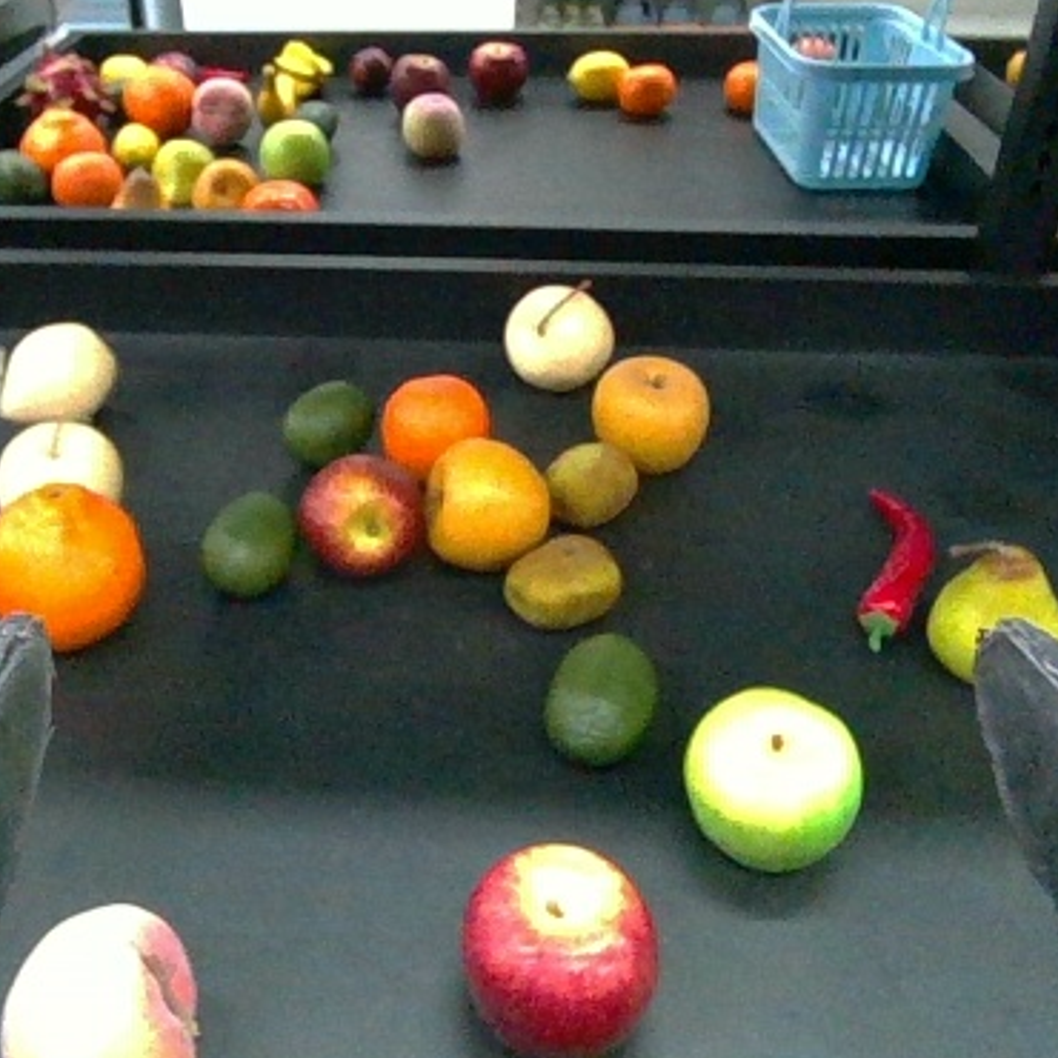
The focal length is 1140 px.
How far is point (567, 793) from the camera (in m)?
0.602
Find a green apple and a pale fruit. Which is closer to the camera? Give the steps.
Green apple: pixel (770, 762), depth: about 55.2 cm
Pale fruit: pixel (58, 376), depth: about 88.2 cm
Compare the depths: 55.2 < 88.2
Closer: green apple
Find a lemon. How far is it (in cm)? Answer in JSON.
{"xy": [599, 70], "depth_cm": 178.8}
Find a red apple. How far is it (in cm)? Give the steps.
Position in the image: (561, 947)
Edge pixels: (464, 955), (656, 955)
Apparent size = 656 - 464 = 192 px
Real size: about 8.0 cm
Distance = focal length * real size / apparent size = 1140 * 8.0 / 192 = 47.5 cm
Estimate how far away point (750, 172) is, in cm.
151.4
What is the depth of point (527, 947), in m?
0.465
